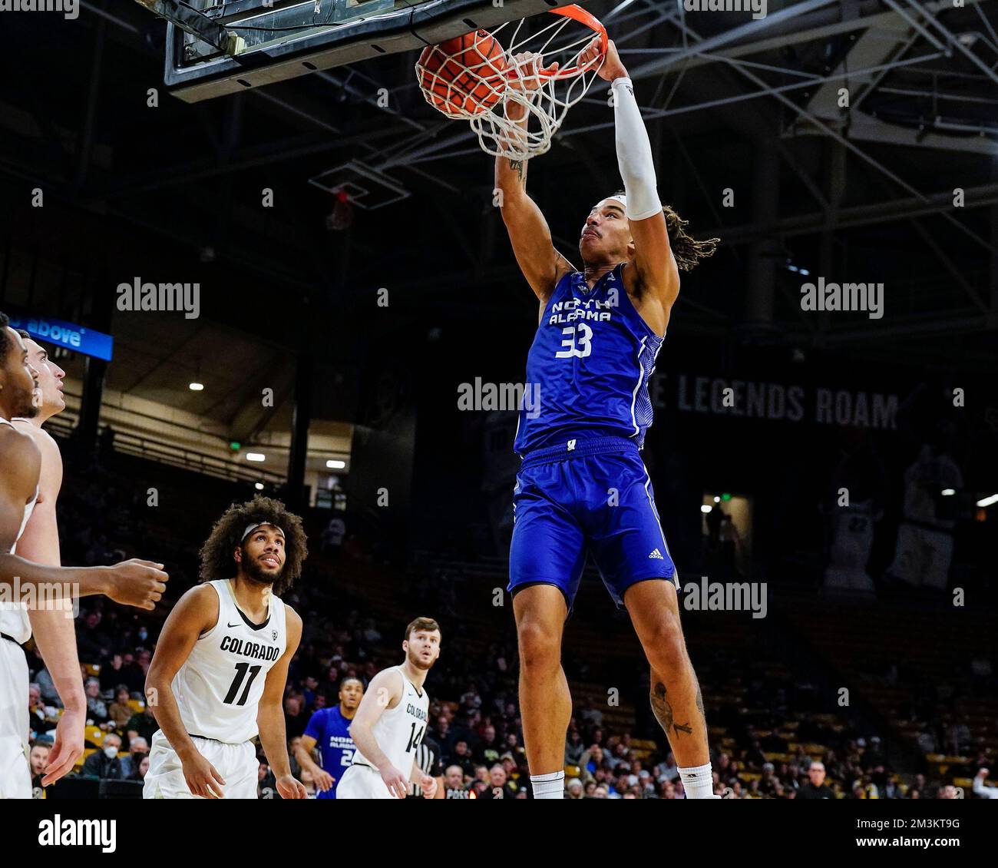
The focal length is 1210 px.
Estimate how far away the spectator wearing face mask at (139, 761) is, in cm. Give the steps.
Opposite edges: (140, 736), (135, 780)
Physical size ≈ 35.5 cm
Apparent size = sqrt((140 - 135)^2 + (780 - 736)^2) = 44 px
Depth = focal length * physical size / apparent size = 1210 * 35.5 / 44 = 976.2 cm
